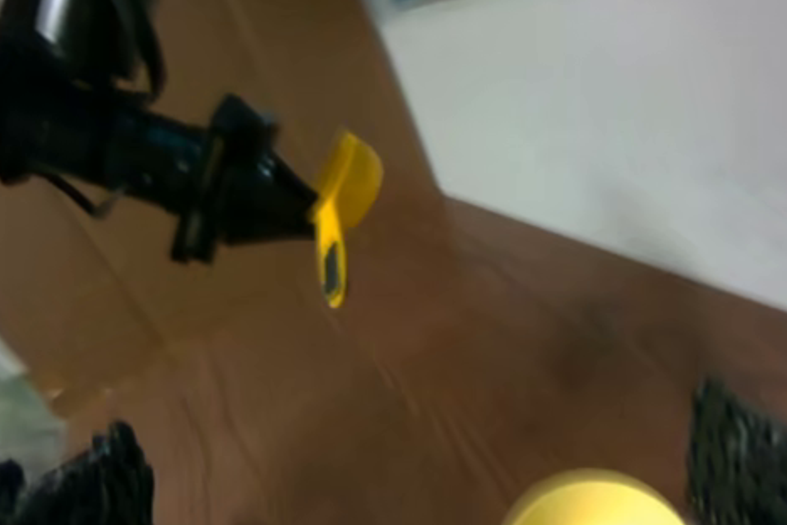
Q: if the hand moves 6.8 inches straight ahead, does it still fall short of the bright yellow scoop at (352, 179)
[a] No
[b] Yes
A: [b]
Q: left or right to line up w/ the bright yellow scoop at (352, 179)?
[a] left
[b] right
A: [a]
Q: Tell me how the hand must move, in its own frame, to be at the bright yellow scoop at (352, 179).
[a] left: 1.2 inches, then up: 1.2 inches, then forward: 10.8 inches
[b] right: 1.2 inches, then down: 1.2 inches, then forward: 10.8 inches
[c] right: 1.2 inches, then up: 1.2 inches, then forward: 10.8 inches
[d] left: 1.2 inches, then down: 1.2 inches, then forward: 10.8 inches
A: [d]
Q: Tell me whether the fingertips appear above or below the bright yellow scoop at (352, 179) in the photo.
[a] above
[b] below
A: [b]
